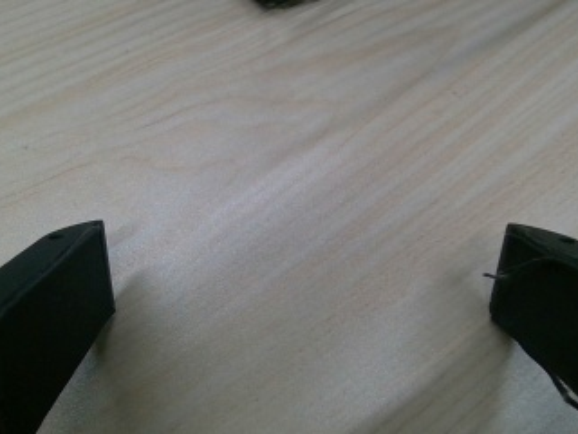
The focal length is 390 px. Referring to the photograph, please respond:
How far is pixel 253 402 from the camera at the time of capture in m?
0.090

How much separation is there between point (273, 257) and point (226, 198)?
0.023m

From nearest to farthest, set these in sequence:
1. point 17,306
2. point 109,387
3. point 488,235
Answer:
1. point 17,306
2. point 109,387
3. point 488,235

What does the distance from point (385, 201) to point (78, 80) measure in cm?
10.8

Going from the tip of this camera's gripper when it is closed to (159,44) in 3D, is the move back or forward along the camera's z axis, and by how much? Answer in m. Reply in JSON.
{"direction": "forward", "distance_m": 0.023}

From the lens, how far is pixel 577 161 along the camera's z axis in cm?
12.4

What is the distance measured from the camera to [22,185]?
11.1 cm

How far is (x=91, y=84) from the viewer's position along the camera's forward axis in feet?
0.420

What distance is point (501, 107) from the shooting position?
132 mm

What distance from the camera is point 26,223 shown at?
106 mm

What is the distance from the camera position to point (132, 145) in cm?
11.8

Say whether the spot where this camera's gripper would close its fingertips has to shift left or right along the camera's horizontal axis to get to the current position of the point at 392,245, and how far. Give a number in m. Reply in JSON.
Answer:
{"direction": "right", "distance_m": 0.025}

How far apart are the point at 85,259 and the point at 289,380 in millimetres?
54

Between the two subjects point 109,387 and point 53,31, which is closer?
point 109,387

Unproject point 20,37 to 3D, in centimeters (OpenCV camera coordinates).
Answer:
(-9.8, -6.6, 13.6)

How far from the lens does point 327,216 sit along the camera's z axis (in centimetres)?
11.2

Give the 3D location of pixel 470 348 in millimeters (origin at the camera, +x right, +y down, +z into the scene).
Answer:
(44, 32, 99)

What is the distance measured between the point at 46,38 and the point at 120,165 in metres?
0.065

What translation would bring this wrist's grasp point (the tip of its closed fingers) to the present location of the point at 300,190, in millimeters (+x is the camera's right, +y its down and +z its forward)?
(1, -15, 1)

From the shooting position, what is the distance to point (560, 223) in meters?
0.115

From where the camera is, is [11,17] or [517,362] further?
[11,17]

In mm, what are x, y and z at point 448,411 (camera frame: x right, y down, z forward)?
(37, 45, 92)

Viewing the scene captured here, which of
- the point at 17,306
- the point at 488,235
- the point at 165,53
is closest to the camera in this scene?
the point at 17,306

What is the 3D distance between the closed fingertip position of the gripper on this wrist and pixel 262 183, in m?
0.020

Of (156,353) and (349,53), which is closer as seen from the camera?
(156,353)

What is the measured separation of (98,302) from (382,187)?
3.18 inches

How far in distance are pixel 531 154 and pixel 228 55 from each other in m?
0.104
